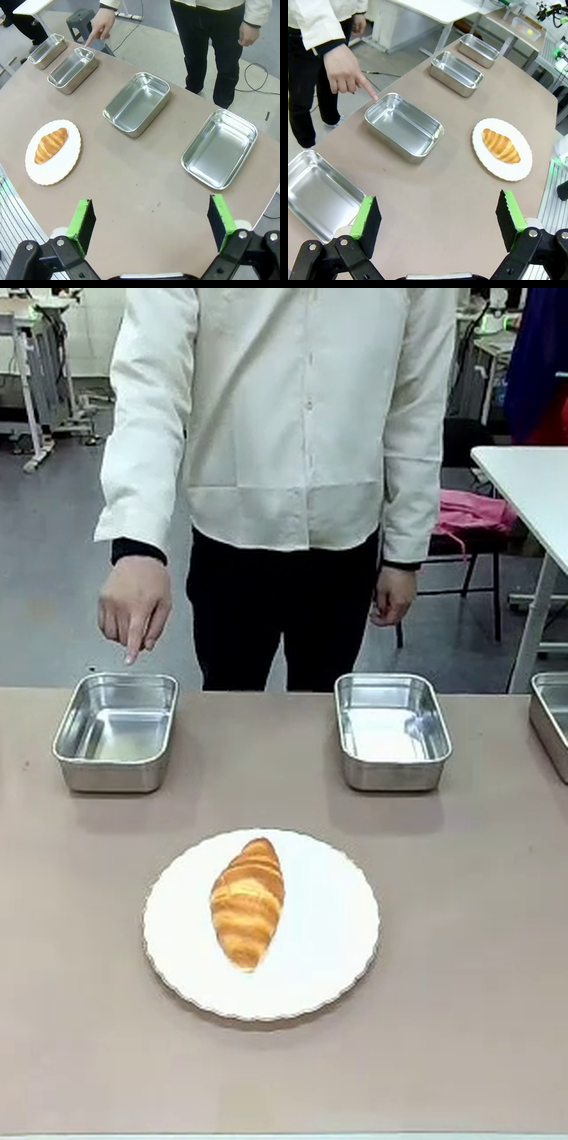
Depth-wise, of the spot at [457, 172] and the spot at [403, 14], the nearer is the spot at [457, 172].
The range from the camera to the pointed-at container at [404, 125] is 0.58 metres.
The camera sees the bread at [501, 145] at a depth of 0.60 metres.
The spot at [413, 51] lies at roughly 2.30 metres from the camera.
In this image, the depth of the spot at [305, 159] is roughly 0.40 metres.
